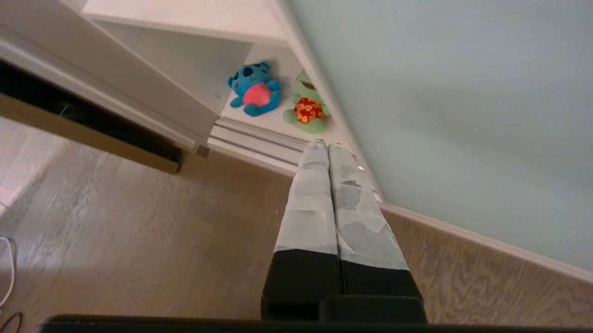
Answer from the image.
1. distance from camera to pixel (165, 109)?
82.2 cm
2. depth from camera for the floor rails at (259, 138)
91.9 cm
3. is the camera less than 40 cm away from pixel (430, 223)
no
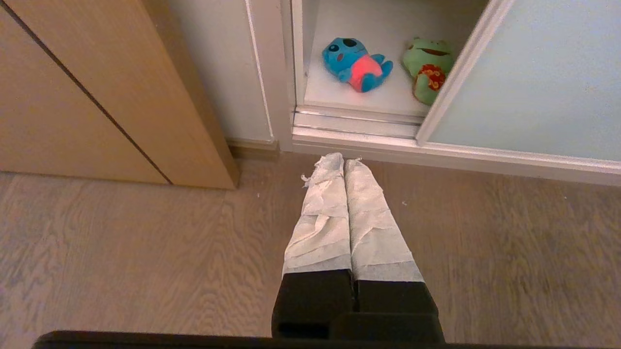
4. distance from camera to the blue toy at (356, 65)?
78.0 cm
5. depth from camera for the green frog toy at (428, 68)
78.5 cm
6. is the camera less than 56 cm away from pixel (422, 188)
no
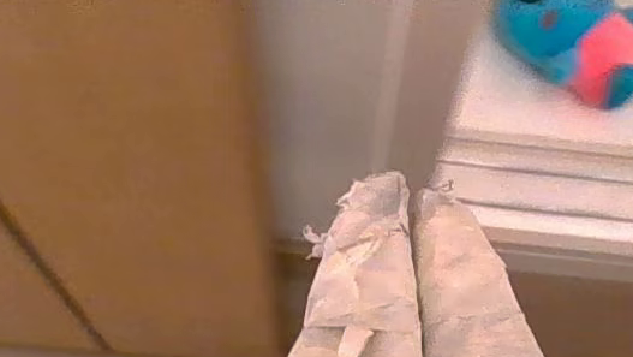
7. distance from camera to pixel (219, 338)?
66.2 cm
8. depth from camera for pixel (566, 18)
75.6 cm
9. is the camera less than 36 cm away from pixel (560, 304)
no
